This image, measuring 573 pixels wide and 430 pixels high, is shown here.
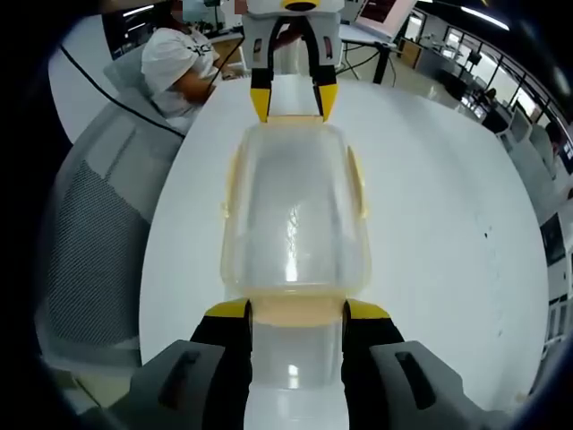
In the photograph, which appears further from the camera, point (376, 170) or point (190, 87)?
point (190, 87)

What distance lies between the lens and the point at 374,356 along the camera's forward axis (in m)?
0.052

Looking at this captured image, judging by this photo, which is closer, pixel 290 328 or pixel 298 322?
pixel 298 322

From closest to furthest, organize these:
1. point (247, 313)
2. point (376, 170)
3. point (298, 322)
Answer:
point (247, 313) < point (298, 322) < point (376, 170)

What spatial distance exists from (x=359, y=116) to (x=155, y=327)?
1.674 feet

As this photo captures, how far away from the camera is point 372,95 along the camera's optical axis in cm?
39.7

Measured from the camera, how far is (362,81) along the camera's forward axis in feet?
1.438

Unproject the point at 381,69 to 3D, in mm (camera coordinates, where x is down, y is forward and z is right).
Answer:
(-593, 522, 350)

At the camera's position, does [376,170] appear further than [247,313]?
Yes

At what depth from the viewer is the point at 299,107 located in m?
0.346

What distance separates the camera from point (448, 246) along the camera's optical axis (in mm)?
219

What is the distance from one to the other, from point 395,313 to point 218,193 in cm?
28.1

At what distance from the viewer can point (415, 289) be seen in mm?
195

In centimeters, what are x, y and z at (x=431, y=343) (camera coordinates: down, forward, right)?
(16.7, 16.0, 18.3)

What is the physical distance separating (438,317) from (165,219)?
0.412 metres

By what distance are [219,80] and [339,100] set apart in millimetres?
504

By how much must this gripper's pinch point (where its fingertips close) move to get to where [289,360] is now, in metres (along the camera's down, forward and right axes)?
(0.098, 0.036, -0.016)

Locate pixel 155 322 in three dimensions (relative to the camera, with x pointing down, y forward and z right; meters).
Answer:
(0.136, 0.171, -0.182)

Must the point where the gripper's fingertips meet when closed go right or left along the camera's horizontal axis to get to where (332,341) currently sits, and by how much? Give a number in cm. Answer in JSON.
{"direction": "right", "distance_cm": 3.1}

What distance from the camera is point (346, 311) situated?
9.4 centimetres

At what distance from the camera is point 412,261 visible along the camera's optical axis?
0.695 feet

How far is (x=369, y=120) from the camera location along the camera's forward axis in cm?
33.7

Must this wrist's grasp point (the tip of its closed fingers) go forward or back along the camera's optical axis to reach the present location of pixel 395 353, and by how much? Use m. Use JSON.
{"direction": "back", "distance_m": 0.077}

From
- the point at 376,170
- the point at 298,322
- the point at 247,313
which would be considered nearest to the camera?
the point at 247,313

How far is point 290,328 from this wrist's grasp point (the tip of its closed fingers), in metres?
0.083

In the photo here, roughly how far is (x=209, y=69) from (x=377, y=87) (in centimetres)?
59.4

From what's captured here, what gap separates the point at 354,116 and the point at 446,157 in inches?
9.06
